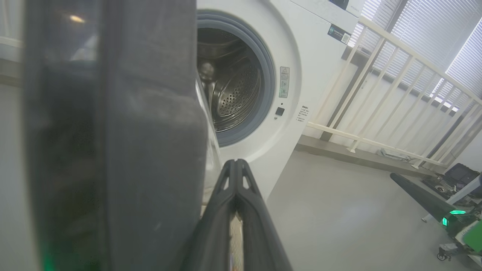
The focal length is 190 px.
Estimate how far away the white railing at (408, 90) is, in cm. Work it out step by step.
True span ≈ 72.9 cm
Edge pixels: (376, 146), (426, 60)
Apparent span = √((426 − 376)² + (146 − 60)²) = 99 px
Depth = focal length × true span / apparent span = 190 × 72.9 / 99 = 139.9 cm
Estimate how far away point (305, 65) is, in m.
0.440
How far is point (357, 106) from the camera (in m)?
1.424
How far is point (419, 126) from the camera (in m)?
1.514
